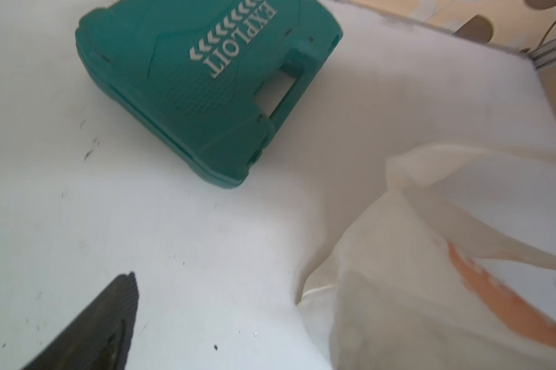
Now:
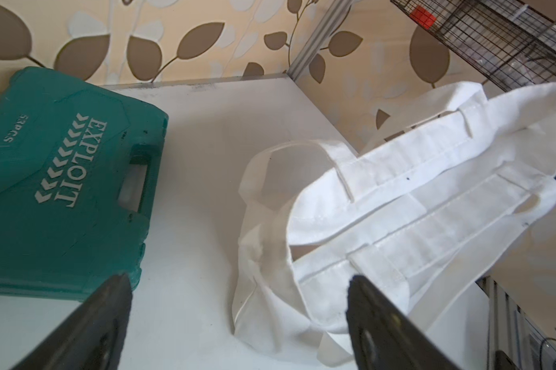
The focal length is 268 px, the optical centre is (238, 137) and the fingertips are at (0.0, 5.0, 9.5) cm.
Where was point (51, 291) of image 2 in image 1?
[171, 141]
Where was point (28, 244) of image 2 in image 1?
[169, 89]
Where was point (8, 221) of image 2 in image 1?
[162, 61]
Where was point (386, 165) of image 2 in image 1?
out of view
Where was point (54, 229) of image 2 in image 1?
[192, 88]
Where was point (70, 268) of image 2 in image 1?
[191, 131]
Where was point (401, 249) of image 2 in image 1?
out of view
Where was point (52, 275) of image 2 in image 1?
[175, 127]
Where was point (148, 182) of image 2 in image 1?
[290, 95]
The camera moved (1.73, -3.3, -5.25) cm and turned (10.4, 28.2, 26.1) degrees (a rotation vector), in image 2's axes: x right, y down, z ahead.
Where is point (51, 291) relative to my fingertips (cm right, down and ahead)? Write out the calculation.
Same point in image 1: (171, 141)
Lens distortion: small
With the camera's turn undone = (171, 141) rotated by (-10.4, -28.2, -26.1) degrees = (21, 275)
Parallax in x = 21 - 51 = -30 px
Pixels from centre = 21 - 238 = -217 px
Depth = (focal length × move right - pixels from centre × move ahead) / parallax = (268 × 1.73 - (-217) × (-5.25)) / (-30) = (463.64 - 1139.25) / (-30) = -675.61 / (-30) = 22.5 cm
Right of the camera ≈ -15.8 cm
Down from the camera ≈ 12.2 cm
Offset = (right, down, depth) - fingertips = (-15.8, 12.2, 22.5) - (0.0, 5.0, 9.5) = (-15.8, 7.2, 13.0) cm
Would closing now pinch that exact spot? no
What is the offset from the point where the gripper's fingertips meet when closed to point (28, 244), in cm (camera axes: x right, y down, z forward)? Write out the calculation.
Same point in image 1: (169, 89)
Lens distortion: small
With the camera's turn undone = (169, 89) rotated by (-10.4, -28.2, -26.1) degrees = (-11, 213)
Parallax in x = -11 - 28 = -39 px
Pixels from centre = -11 - 238 = -249 px
Depth = (focal length × move right - pixels from centre × move ahead) / parallax = (268 × 1.73 - (-249) × (-5.25)) / (-39) = (463.64 - 1307.25) / (-39) = -843.61 / (-39) = 21.6 cm
Right of the camera ≈ -17.0 cm
Down from the camera ≈ 8.2 cm
Offset = (right, down, depth) - fingertips = (-17.0, 8.2, 21.6) - (0.0, 5.0, 9.5) = (-17.0, 3.2, 12.1) cm
Would closing now pinch that exact spot? no
